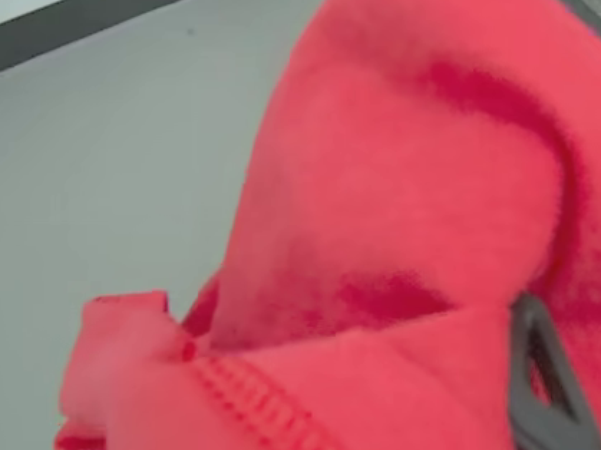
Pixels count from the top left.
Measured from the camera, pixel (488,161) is 3.9 inches away.
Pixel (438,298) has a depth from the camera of 3.6 inches.
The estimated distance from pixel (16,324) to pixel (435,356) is 19.0 inches.
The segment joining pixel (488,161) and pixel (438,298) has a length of 0.9 inches.
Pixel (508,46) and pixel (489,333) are 1.7 inches apart.
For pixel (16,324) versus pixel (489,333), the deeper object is pixel (16,324).
